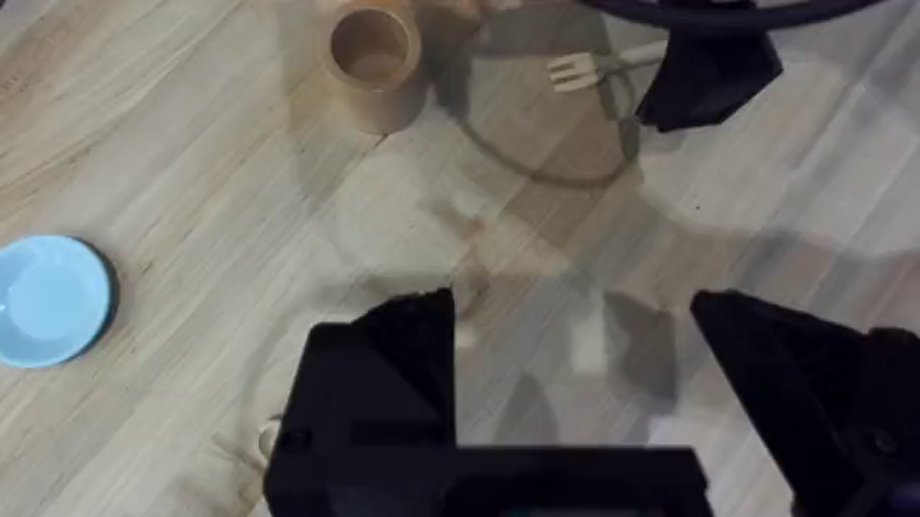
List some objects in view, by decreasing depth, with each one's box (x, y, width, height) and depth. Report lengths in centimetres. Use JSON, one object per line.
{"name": "wooden fork", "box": [548, 40, 119, 52], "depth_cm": 35.5}
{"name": "wooden cup", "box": [323, 0, 103, 135], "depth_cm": 32.6}
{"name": "light blue plate", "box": [0, 236, 112, 132], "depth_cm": 31.7}

